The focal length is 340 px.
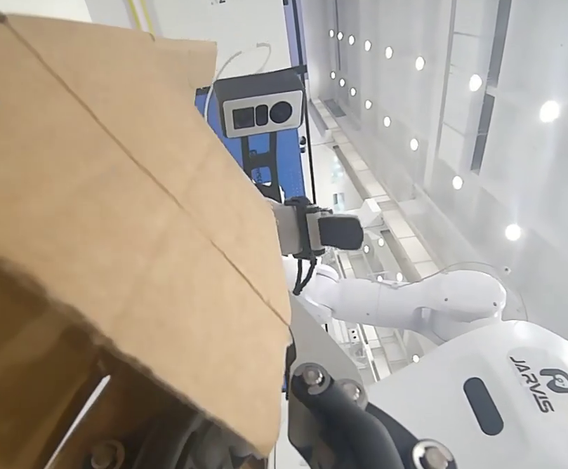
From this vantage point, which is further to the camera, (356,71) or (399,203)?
(356,71)

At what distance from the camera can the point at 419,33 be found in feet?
19.542

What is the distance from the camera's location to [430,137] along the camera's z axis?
605.4cm

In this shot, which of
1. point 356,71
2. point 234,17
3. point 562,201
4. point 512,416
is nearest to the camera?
point 512,416

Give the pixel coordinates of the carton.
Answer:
(53,194)

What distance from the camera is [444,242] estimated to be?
5.837 m

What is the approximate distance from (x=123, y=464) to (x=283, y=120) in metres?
0.254

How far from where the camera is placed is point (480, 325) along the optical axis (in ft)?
1.657

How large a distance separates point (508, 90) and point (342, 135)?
3576mm

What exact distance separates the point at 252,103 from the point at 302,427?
8.96 inches

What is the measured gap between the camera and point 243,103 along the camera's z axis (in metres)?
0.255

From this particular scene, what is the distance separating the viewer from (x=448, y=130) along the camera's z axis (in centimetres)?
574.0

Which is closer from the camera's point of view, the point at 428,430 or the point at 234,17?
the point at 428,430

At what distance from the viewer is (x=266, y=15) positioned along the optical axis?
2.710 metres

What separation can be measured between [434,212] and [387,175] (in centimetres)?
146.7

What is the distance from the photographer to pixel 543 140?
167.17 inches

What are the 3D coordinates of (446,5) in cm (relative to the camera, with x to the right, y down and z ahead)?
(236.2, -331.6, 532.2)

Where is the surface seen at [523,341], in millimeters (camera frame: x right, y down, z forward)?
(286, 125, 386)
